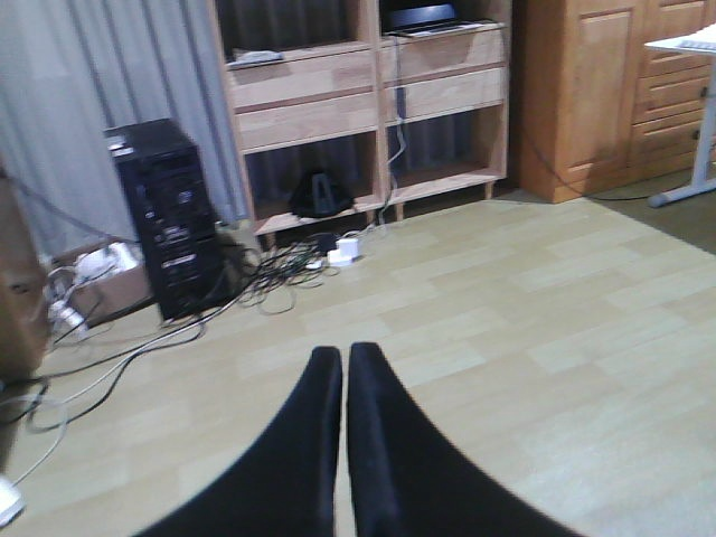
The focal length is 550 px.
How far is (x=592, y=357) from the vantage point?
59.80 inches

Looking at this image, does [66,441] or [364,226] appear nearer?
[66,441]

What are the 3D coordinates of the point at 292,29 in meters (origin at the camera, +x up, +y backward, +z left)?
(0.900, -2.328, 0.219)

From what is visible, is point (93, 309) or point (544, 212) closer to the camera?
point (93, 309)

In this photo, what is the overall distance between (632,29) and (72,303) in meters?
2.359

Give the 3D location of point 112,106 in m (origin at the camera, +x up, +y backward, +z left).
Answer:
(0.559, -2.260, 0.941)

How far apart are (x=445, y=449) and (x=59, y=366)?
1.946 metres

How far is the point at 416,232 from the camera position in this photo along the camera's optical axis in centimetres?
234.7

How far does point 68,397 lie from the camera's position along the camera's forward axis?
1.612m

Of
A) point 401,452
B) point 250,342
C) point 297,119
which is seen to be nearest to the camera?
point 401,452

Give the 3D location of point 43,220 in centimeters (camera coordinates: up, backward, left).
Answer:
(9.9, -232.6, 125.6)

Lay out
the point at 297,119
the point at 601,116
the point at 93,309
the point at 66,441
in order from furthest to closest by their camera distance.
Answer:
the point at 601,116
the point at 297,119
the point at 93,309
the point at 66,441

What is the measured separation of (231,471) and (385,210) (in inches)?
96.15

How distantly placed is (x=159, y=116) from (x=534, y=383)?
179.0cm

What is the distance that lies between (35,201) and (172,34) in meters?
0.884

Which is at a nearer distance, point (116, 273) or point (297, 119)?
point (116, 273)

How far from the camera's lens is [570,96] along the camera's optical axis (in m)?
2.256

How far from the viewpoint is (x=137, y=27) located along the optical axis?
2193mm

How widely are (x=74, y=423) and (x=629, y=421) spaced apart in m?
1.409

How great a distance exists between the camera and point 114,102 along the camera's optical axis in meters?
2.258

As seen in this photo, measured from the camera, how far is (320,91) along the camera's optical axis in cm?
208.9

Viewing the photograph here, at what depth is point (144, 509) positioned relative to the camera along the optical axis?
1.227 meters

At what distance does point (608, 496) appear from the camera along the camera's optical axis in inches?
44.45
